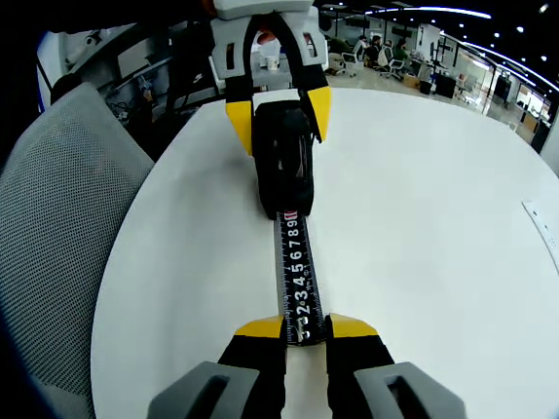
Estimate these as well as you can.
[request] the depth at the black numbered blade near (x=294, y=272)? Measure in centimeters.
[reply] 13 centimeters
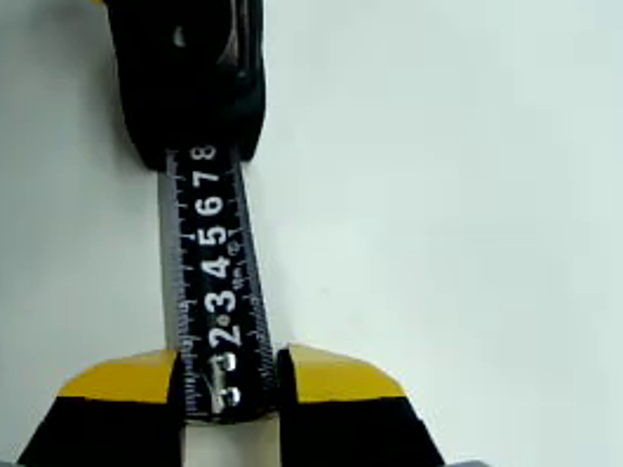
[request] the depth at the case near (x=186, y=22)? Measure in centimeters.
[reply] 12 centimeters
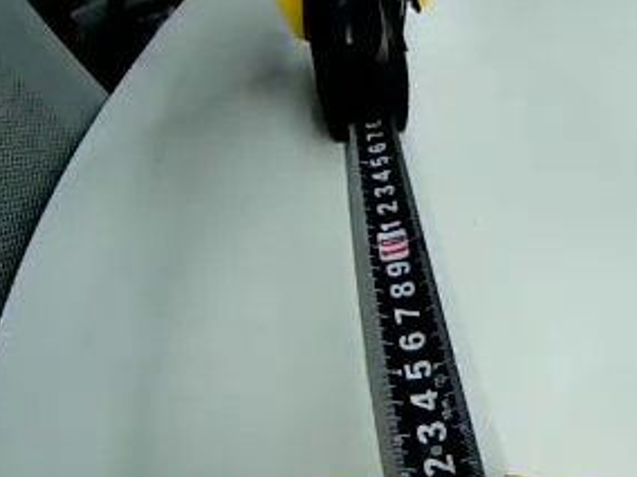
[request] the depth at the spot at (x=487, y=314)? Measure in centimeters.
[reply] 15 centimeters
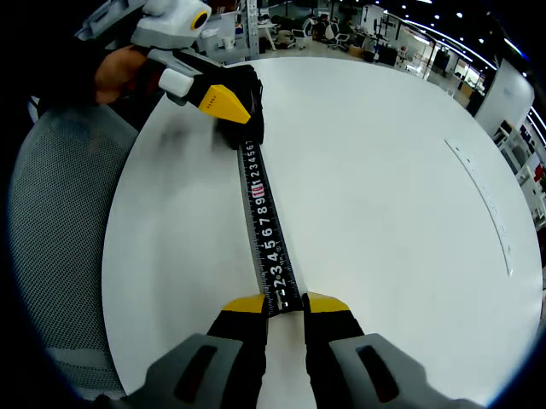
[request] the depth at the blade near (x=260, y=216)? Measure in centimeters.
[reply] 15 centimeters
